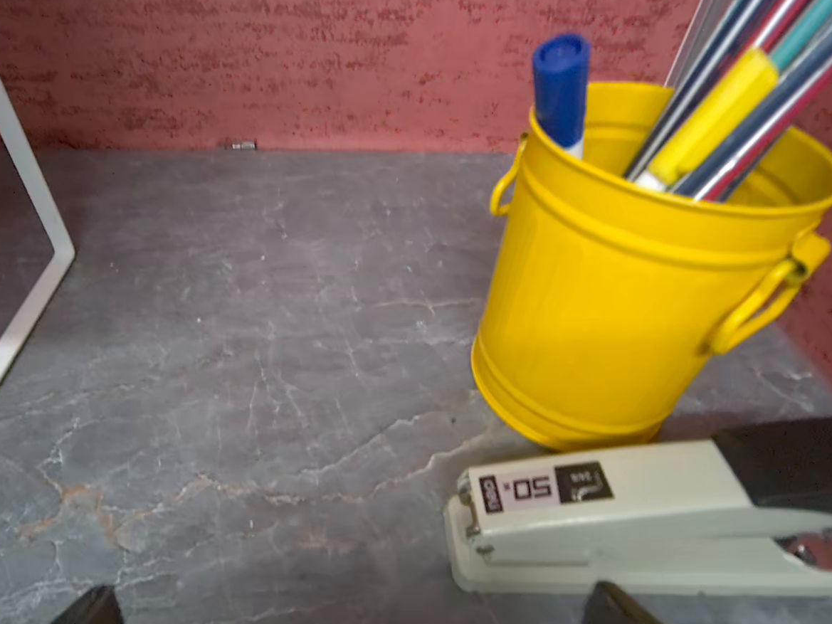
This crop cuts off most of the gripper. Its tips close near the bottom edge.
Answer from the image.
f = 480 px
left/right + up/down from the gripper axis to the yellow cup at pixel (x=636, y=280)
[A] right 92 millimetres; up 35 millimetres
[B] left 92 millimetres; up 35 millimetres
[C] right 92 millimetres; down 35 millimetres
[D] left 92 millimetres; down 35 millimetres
A
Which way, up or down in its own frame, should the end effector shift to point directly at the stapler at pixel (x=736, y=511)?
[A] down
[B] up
A
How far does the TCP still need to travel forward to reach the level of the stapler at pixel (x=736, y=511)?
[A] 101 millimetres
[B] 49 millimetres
B
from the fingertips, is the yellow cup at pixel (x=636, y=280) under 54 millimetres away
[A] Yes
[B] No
B
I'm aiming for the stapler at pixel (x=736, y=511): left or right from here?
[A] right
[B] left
A
